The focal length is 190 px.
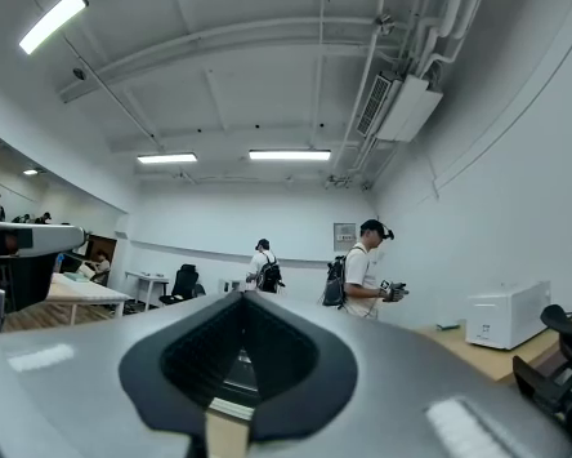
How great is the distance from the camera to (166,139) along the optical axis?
3062 millimetres

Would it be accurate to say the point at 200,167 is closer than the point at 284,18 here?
No

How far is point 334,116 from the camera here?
2.755m

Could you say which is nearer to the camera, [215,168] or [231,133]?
[231,133]

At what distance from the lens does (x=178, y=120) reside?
2658 mm

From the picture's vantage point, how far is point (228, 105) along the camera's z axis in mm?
2457

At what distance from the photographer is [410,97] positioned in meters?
1.691

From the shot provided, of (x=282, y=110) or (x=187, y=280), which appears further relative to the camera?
(x=187, y=280)

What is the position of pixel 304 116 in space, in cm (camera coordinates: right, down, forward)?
(35.5, -173.5, 275.8)

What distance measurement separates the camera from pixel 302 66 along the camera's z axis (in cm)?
192.1

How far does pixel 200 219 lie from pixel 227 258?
3.563 feet

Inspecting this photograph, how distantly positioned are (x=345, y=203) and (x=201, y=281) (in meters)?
3.515

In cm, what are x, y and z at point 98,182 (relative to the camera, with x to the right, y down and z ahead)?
(-396.5, -84.8, 285.3)

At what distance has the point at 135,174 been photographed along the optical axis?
3.866m

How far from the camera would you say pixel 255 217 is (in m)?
4.138

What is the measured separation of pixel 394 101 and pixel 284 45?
1362mm

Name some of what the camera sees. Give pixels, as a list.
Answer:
- oven (233,369)

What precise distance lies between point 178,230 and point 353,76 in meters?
4.439
